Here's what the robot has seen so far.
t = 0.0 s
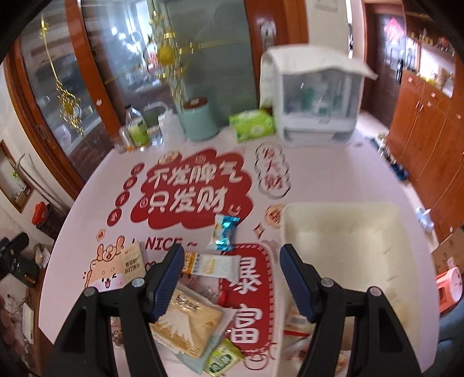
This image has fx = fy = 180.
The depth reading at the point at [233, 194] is 40.9 centimetres.
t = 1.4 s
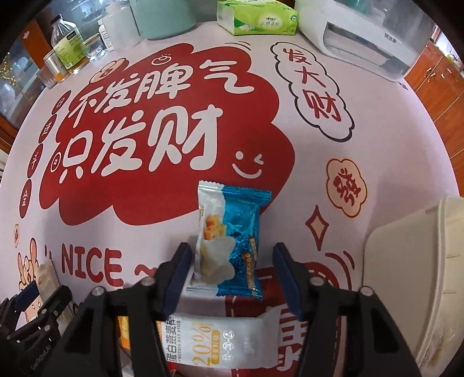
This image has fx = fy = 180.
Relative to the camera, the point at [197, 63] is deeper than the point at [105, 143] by 4.0 centimetres.
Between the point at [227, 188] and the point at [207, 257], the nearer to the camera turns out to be the point at [207, 257].
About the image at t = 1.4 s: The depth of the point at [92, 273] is 10.7 centimetres.
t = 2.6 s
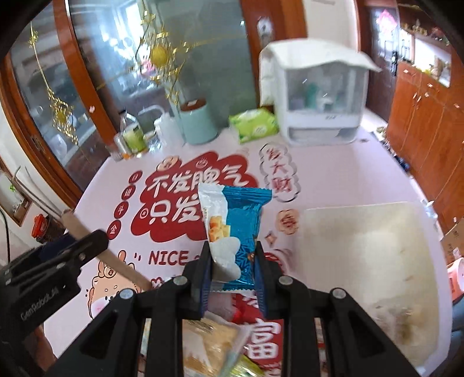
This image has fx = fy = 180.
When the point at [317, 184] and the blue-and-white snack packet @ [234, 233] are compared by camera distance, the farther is the point at [317, 184].
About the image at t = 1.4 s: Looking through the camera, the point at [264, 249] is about 11.8 centimetres away.
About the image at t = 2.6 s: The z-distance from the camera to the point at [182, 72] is 48.6 centimetres.
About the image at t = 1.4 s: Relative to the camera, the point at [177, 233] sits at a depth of 12.2 centimetres.
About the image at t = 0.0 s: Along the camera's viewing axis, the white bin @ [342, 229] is 28.9 centimetres out.
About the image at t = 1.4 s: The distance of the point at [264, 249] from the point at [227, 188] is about 4.9 centimetres.
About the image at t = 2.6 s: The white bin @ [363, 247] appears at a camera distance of 24.8 centimetres.
